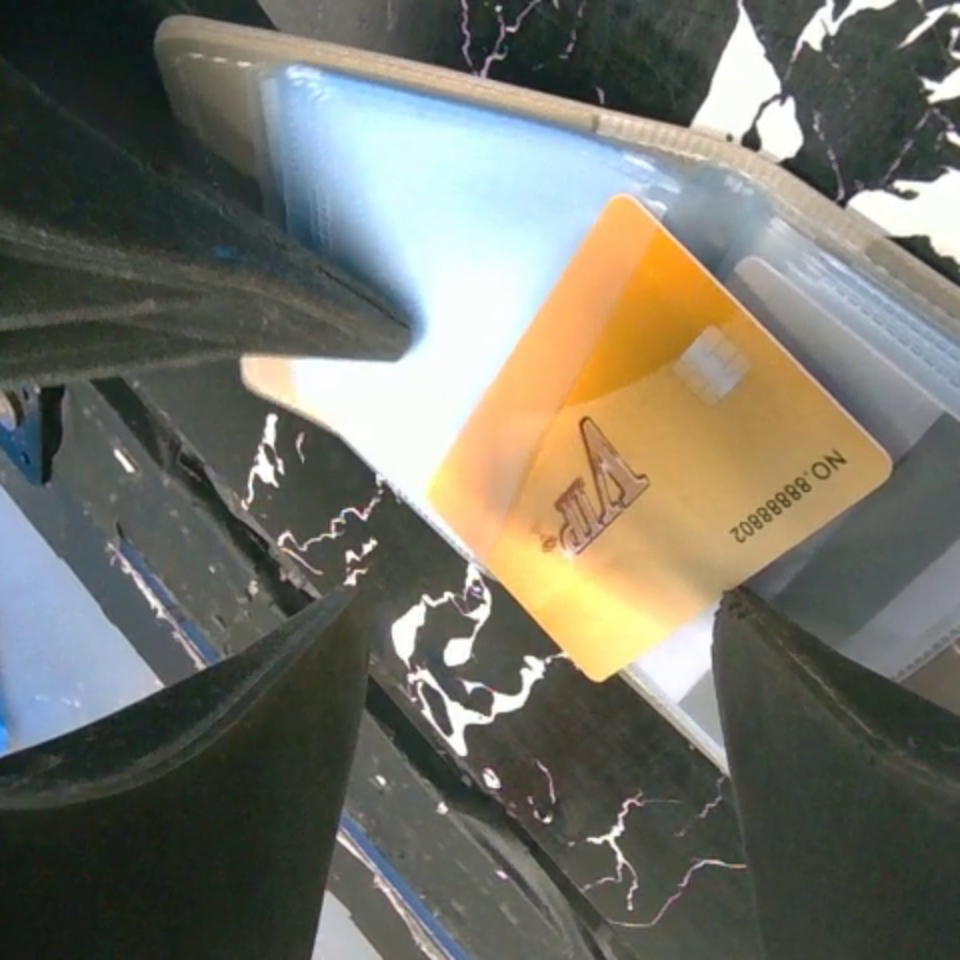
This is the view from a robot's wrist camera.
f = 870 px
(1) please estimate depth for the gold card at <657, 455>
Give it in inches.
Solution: The gold card at <657, 455> sits about 5.4 in away.
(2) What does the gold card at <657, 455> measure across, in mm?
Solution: That'd be about 54 mm.
